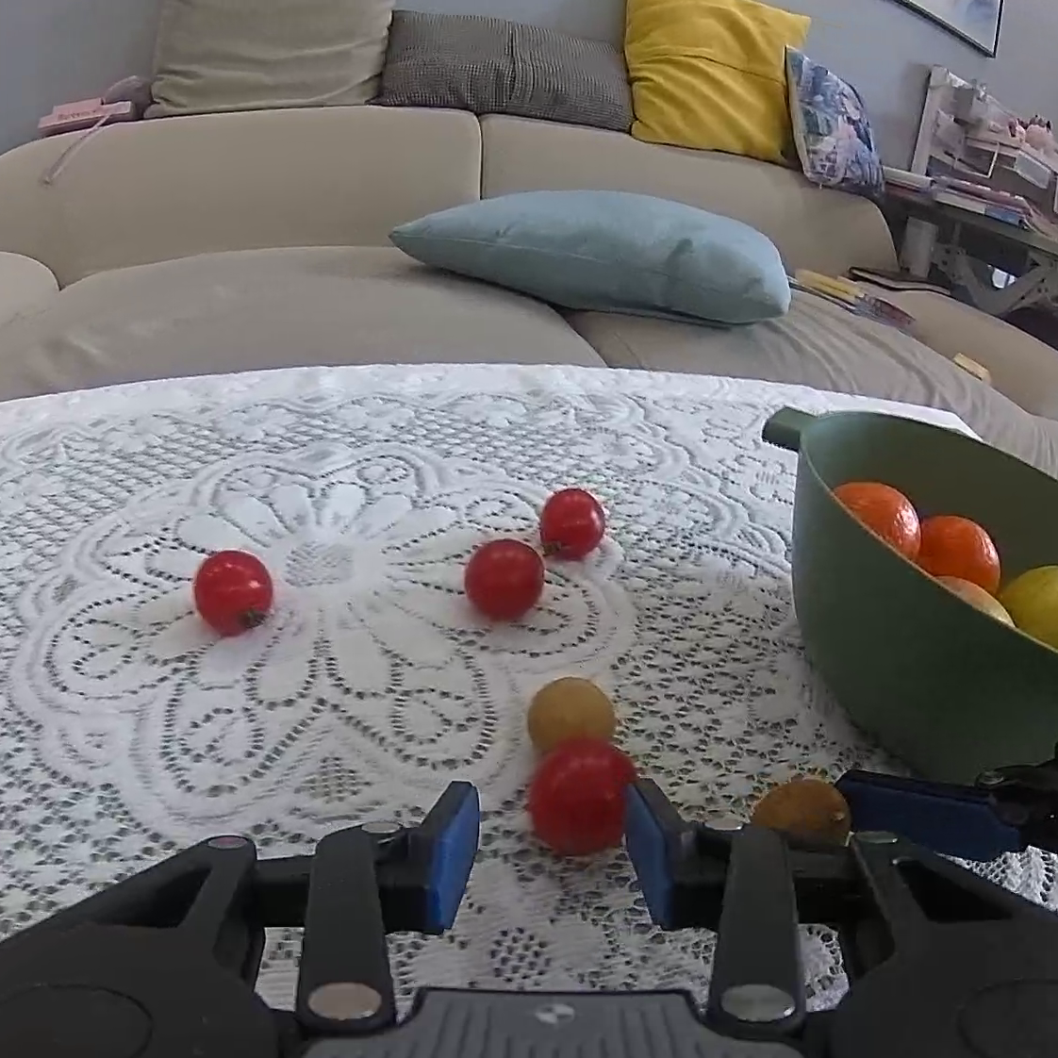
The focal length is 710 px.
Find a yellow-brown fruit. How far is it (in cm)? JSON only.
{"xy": [571, 713], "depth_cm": 20.4}
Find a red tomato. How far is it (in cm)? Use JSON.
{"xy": [581, 795], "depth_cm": 17.8}
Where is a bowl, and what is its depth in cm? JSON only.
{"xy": [928, 699], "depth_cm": 19.2}
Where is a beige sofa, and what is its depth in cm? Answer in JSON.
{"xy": [268, 190], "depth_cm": 93.8}
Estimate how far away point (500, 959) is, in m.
0.160
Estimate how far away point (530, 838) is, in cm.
19.1
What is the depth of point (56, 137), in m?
0.782
